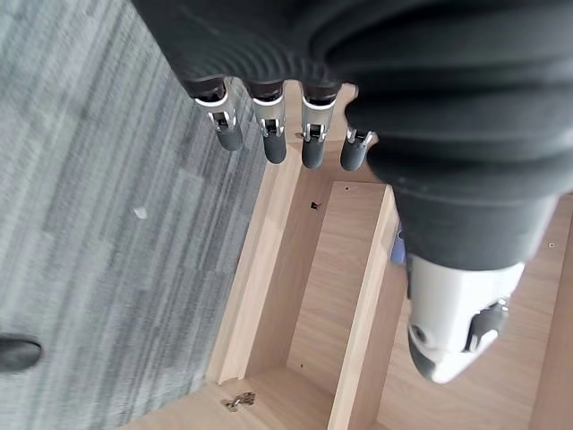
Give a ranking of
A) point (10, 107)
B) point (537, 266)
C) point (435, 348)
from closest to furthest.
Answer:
point (435, 348) < point (10, 107) < point (537, 266)

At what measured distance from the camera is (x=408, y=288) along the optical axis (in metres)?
0.077

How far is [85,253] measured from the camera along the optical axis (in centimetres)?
57.2

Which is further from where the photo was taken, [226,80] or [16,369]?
[16,369]

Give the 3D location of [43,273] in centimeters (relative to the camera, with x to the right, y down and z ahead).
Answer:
(-46.7, 8.1, 52.6)

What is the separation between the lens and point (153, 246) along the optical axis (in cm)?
67.7

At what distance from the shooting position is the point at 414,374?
828 millimetres

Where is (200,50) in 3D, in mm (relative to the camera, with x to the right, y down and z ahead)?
(-24, -46, 72)

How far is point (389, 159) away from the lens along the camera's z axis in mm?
62

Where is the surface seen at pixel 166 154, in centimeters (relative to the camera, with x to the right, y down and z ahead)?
(-30.0, -18.1, 66.7)

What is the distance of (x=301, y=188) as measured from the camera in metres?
0.965

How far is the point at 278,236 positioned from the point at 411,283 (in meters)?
0.844

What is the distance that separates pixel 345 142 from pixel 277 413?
0.811 metres

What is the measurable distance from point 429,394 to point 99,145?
3.384ft

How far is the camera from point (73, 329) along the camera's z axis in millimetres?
576

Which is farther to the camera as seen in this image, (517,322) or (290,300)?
(290,300)

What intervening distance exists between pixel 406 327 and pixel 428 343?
890 mm

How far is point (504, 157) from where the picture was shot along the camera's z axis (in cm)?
4.8

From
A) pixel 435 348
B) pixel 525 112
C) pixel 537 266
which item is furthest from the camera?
pixel 537 266

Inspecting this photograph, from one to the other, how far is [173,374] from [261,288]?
1.099 ft

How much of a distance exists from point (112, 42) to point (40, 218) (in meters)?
0.366

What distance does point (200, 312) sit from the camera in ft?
2.648
